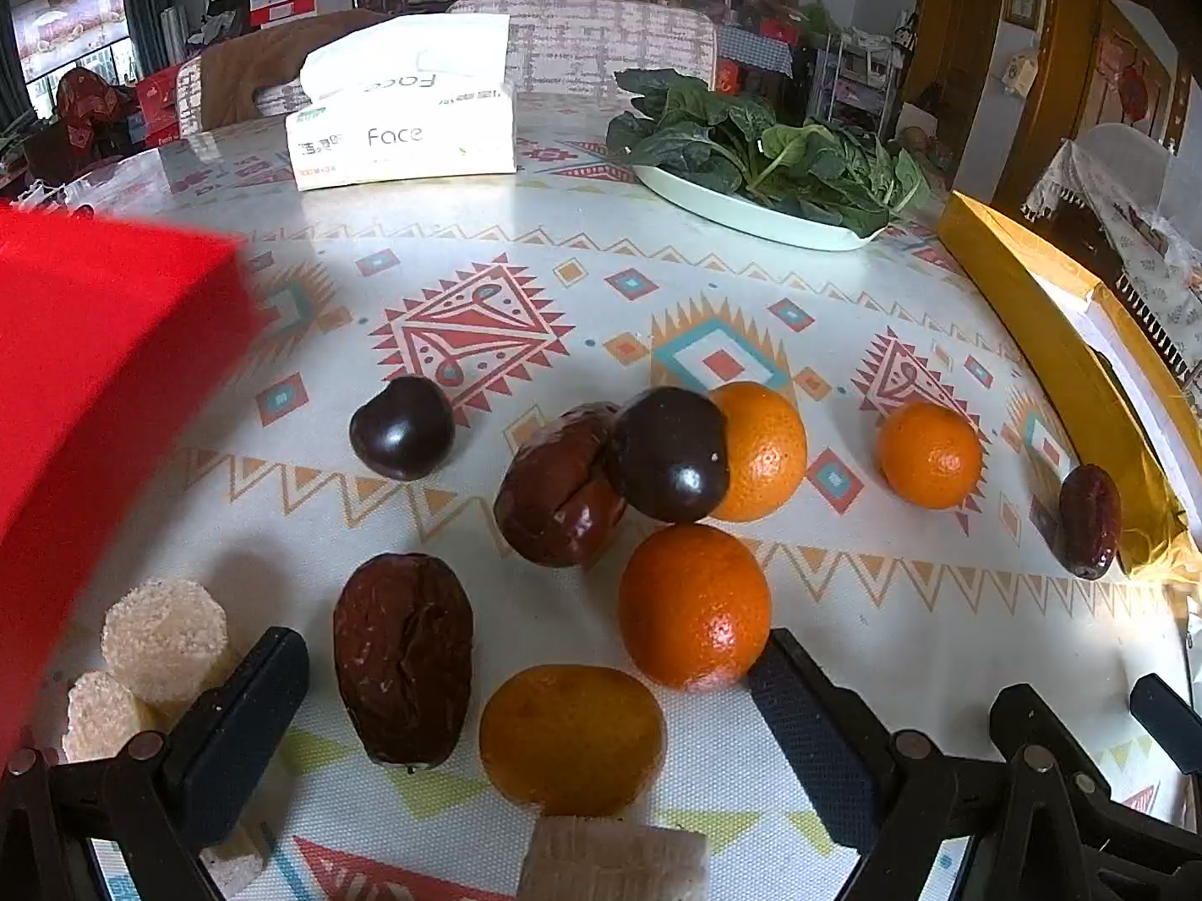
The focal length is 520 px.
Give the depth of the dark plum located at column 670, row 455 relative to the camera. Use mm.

96

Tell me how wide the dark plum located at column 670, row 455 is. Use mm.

26

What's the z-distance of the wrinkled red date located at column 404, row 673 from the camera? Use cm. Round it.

9

